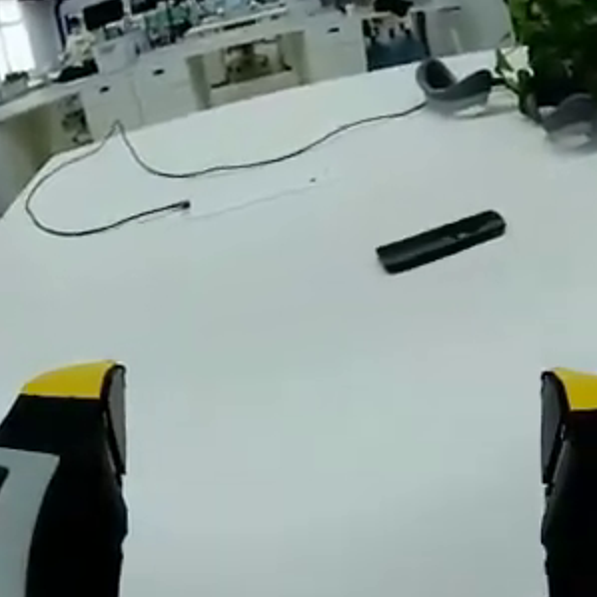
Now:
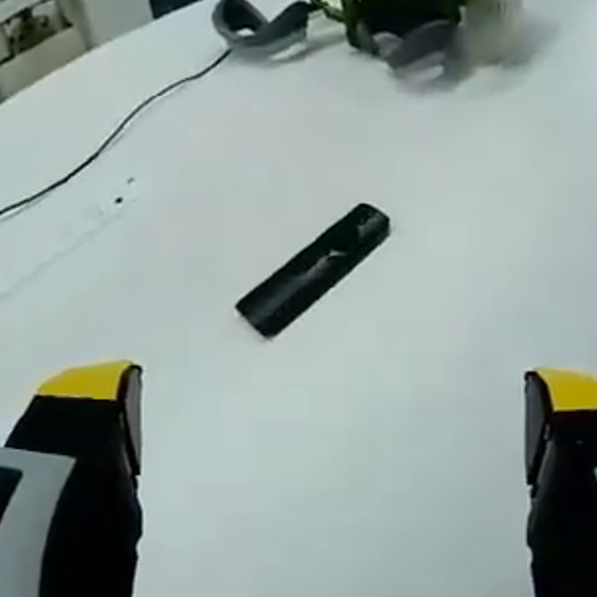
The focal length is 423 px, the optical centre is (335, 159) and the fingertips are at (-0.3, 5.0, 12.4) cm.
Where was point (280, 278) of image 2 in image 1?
[413, 241]
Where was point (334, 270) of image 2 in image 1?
[453, 246]
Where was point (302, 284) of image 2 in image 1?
[428, 249]
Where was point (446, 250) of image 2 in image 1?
[542, 254]
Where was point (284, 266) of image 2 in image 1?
[418, 235]
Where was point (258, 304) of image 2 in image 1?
[392, 253]
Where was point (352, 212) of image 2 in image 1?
[481, 214]
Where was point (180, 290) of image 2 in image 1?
[339, 237]
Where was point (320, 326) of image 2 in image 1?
[430, 276]
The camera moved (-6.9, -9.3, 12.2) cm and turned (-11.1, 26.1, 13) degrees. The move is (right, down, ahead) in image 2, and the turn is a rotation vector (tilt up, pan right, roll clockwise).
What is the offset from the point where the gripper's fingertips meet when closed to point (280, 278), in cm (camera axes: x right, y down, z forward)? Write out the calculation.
Match in image 1: (413, 241)
Lens distortion: small
Corrected for the turn = (413, 241) rotated by (11.1, -26.1, -13) degrees = (225, 161)
Disparity in y = 161 − 278 = -117 px
Pixels from centre = 161 − 159 = 2 px
Depth = (focal length × move down − pixels from centre × move ahead) / disparity = (423 × (-9.3) − 2 × 12.2) / (-117) = (-3933.9 − 24.4) / (-117) = -3958.3 / (-117) = 33.8 cm
Right of the camera ≈ -4.5 cm
Down from the camera ≈ 9.8 cm
Offset = (right, down, depth) − fingertips = (-4.5, 9.8, 33.8) − (-0.3, 5.0, 12.4) = (-4.2, 4.8, 21.4) cm
Between the fingers? no
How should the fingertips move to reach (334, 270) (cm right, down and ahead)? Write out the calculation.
Match in image 1: (453, 246)
Lens distortion: small
Corrected for the turn = (453, 246) rotated by (11.1, -26.1, -13) degrees = (264, 155)
Disparity in y = 155 − 270 = -115 px
Pixels from centre = 155 − 159 = -4 px
Depth = (focal length × move down − pixels from centre × move ahead) / disparity = (423 × (-9.3) − (-4) × 12.2) / (-115) = (-3933.9 − (-48.8)) / (-115) = -3885.1 / (-115) = 33.8 cm
Right of the camera ≈ -0.1 cm
Down from the camera ≈ 9.1 cm
Offset = (right, down, depth) − fingertips = (-0.1, 9.1, 33.8) − (-0.3, 5.0, 12.4) = (0.2, 4.1, 21.4) cm
Between the fingers? no
